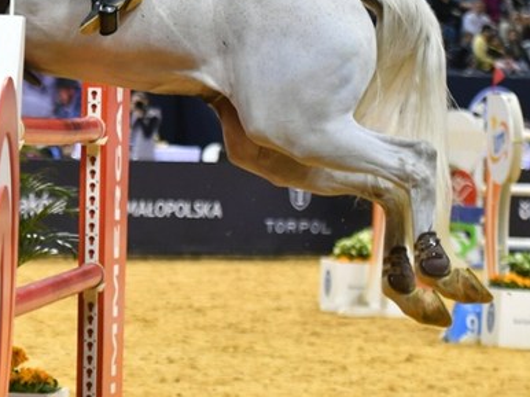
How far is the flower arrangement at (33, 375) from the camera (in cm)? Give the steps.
Opposite edges: (8, 386), (61, 386)
Real size ≈ 18.6 cm
Size in pixels = 61 - 8 = 53 px
Focal length ≈ 3180 px
Depth = focal length · real size / size in pixels = 3180 · 18.6 / 53 = 1116.0 cm
